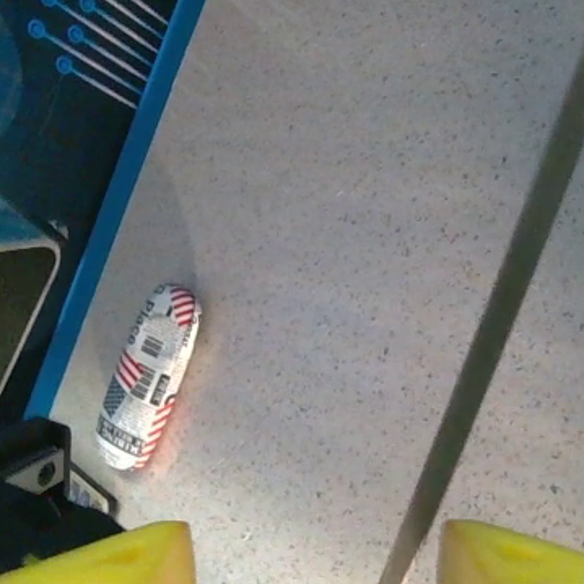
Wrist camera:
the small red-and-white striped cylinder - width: 2 inches
